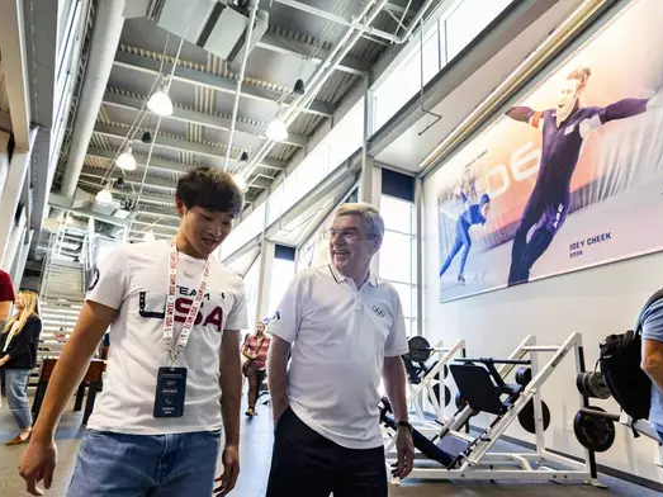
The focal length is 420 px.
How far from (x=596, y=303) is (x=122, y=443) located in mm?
4178

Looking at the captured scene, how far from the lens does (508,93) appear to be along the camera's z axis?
213 inches

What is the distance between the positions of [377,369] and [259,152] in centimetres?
921

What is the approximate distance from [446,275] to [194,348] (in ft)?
19.1

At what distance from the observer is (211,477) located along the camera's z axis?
42.4 inches

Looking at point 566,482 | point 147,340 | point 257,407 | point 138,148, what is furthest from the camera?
point 138,148

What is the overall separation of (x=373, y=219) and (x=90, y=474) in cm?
108

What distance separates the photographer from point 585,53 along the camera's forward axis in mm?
4271

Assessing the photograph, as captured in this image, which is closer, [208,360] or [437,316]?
[208,360]

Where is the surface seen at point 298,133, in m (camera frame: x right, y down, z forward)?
(-0.78, -2.78, 10.18)

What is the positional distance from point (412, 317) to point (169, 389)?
676cm

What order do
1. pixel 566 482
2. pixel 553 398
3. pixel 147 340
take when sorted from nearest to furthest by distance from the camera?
pixel 147 340
pixel 566 482
pixel 553 398

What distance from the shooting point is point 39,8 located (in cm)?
295

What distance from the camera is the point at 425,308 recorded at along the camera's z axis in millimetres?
7203

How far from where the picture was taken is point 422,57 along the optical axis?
622cm

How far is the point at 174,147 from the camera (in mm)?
10188

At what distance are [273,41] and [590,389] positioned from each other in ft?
21.4

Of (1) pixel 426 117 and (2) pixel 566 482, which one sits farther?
(1) pixel 426 117

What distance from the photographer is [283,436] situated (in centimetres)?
129

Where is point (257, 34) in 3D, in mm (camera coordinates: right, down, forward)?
(-999, -2932, 5809)

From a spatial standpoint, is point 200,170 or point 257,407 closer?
point 200,170

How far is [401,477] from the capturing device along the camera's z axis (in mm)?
1477

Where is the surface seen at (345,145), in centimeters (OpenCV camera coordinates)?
(30, -212, 857)
